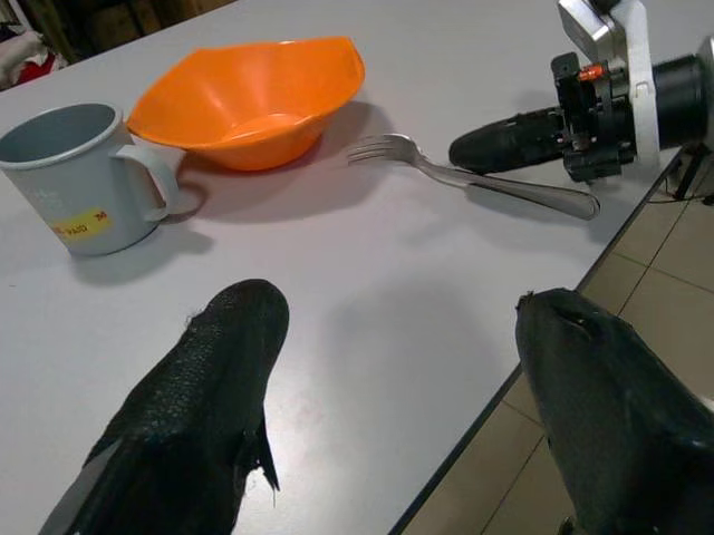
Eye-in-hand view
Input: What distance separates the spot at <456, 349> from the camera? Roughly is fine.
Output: Depth: 23 cm.
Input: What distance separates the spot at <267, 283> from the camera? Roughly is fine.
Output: Depth: 10 cm.
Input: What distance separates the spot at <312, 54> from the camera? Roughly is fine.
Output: Depth: 40 cm.
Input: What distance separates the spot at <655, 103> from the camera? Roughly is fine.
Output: Depth: 23 cm.
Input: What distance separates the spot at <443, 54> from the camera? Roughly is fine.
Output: Depth: 48 cm.
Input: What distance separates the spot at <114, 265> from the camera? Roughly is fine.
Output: Depth: 30 cm.
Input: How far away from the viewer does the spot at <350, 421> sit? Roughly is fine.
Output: 21 cm or so.
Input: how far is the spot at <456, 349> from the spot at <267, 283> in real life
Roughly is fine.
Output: Just about 16 cm.
